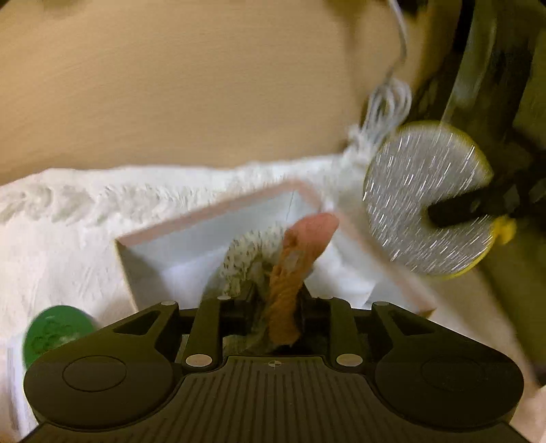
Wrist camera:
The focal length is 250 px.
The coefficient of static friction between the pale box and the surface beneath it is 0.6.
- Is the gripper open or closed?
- Partly open.
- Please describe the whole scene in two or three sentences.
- An open, pale box stands on a light surface in front of a beige background, with a crumpled, translucent item and an orange-brown item visible at its opening. A black gripper extends across the bottom of the view, and a green rounded object is at the left. On the right, there is a blurred, round, translucent object with a yellowish rim, and a pale coiled cord hangs behind it.
- Ranking the point at (210, 364) and the point at (176, 41) by distance from the camera, which comes out farther?
- The point at (176, 41)
- Between the shallow white box at (212, 218) and the point at (404, 327), what's the distance?
- 7.4 inches
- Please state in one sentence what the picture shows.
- The picture shows a close view of a black gripper in front of an open, pale box containing a few items, with other objects around it.
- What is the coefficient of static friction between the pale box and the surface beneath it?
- The coefficient of static friction is 0.6.
- which one is more distant the point at (330, 95) or the shallow white box at (212, 218)
- The point at (330, 95)
